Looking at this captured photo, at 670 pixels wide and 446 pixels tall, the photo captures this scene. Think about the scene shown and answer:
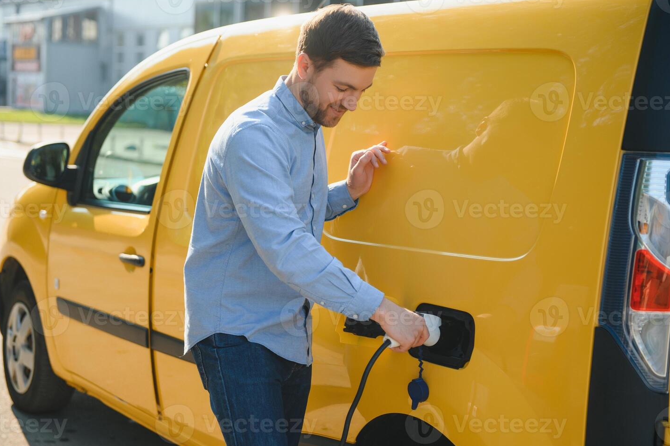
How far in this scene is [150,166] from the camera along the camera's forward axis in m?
3.35

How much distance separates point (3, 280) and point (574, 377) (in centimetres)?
345

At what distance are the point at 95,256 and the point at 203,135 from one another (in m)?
0.85

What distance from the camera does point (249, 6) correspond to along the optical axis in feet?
73.5

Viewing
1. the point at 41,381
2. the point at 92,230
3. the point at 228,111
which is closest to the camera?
the point at 228,111

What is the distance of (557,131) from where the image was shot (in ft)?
5.63

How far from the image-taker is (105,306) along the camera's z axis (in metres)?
3.00

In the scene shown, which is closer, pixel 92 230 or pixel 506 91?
pixel 506 91

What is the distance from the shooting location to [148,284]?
2.71 metres

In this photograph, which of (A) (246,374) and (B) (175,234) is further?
(B) (175,234)

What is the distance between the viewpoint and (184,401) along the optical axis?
262cm

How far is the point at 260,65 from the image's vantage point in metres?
2.52

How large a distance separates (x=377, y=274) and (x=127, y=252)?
1310mm

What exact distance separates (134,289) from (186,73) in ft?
3.09

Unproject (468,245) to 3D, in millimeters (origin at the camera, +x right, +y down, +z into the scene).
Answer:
(367, 61, 1837)

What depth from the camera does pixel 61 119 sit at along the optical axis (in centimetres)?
3306

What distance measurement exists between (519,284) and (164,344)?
1530 mm

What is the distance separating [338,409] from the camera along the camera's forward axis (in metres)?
2.13

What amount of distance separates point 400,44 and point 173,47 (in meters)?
1.31

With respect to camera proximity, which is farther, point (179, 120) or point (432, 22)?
point (179, 120)

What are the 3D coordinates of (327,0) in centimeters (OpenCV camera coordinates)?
(-3, -97, 290)

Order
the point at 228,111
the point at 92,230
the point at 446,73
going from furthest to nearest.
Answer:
the point at 92,230, the point at 228,111, the point at 446,73

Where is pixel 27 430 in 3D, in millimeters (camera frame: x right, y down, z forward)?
(-1676, 1127, 3618)
